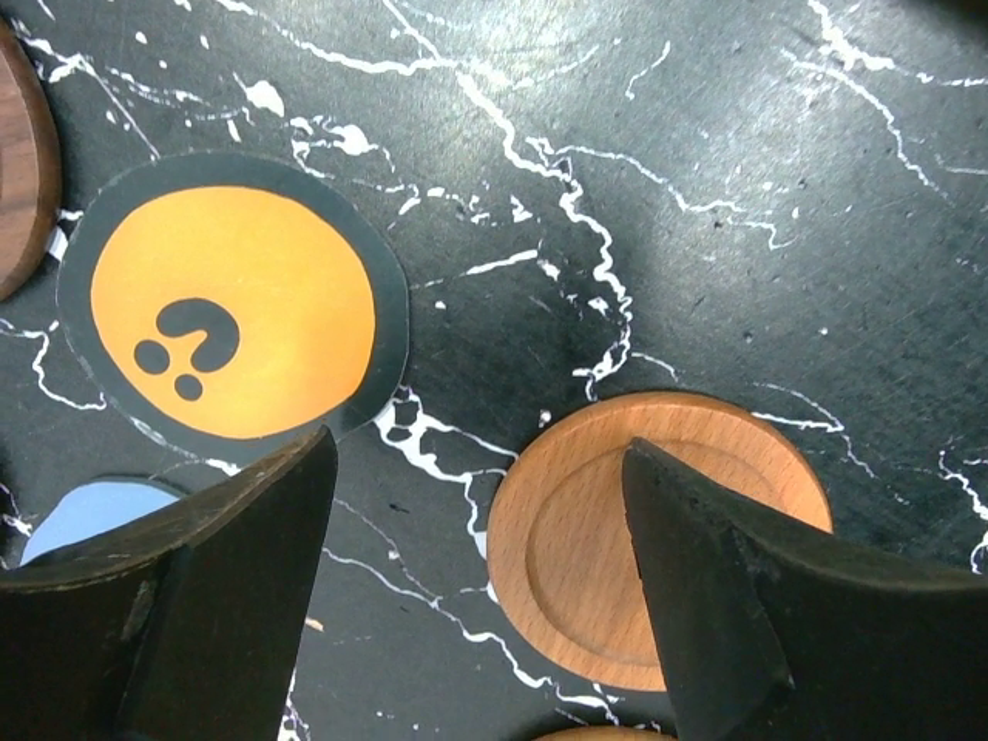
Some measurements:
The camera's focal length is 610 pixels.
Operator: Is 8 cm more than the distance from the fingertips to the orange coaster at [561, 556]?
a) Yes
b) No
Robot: a)
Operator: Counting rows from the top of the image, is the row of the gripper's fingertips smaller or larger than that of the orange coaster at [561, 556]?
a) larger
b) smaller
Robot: b)
